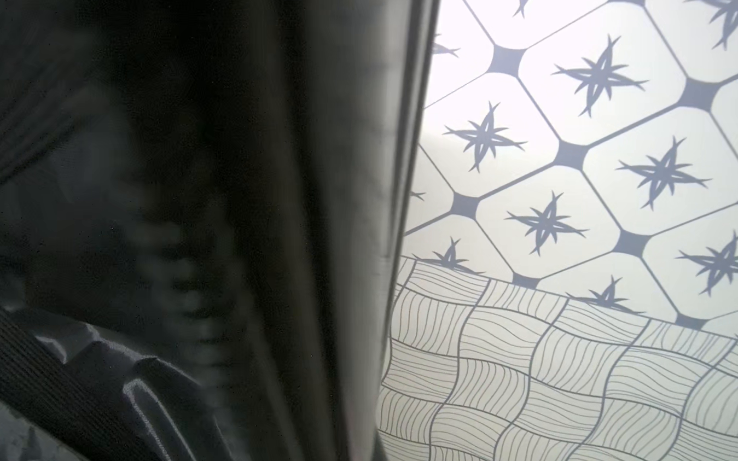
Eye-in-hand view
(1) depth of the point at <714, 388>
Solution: Estimated at 36.0 centimeters.
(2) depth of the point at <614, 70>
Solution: Estimated at 29.3 centimeters.
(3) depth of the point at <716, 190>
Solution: Estimated at 31.0 centimeters.
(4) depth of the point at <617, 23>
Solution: Estimated at 28.4 centimeters.
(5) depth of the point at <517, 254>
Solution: Estimated at 34.2 centimeters.
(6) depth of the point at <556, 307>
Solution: Estimated at 35.3 centimeters.
